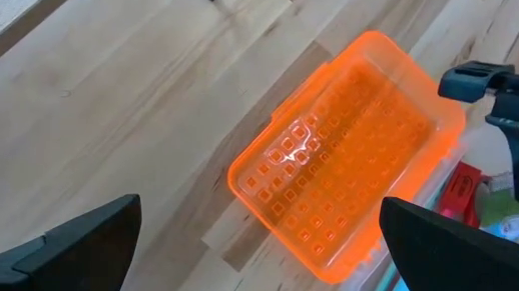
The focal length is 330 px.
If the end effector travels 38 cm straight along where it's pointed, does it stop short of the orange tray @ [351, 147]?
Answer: No.
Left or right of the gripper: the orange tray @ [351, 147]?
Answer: right
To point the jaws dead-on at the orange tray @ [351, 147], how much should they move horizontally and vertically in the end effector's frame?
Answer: Right 9.9 cm, down 4.5 cm.
